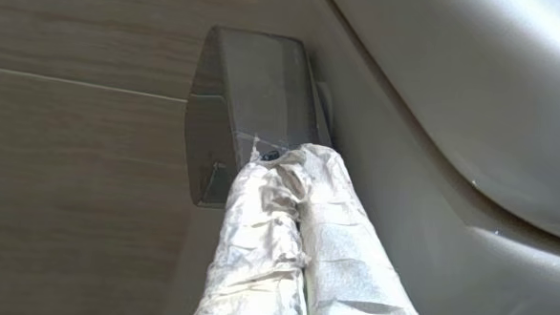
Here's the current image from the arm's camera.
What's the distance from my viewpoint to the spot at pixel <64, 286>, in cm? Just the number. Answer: 46.3
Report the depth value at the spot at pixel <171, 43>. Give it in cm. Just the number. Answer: 36.7
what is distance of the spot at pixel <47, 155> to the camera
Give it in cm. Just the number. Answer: 38.9
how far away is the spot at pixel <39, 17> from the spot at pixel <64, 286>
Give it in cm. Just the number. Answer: 22.0
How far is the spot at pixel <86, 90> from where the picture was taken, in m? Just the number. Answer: 0.370
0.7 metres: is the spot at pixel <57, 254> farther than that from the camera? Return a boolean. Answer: false
